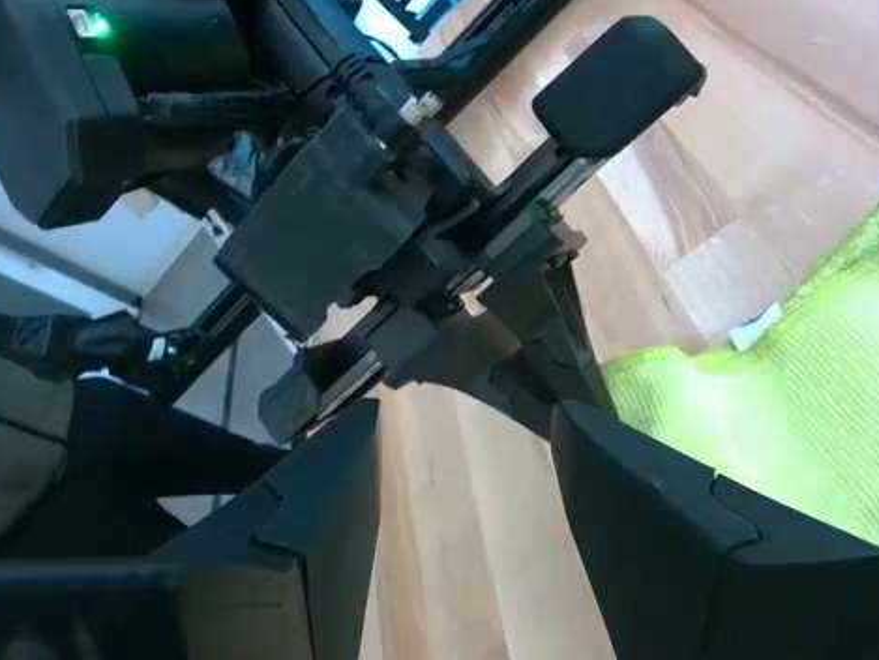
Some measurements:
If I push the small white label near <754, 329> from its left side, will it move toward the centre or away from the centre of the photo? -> away from the centre
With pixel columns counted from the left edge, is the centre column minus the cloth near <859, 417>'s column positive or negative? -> negative
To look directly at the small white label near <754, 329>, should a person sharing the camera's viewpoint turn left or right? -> right
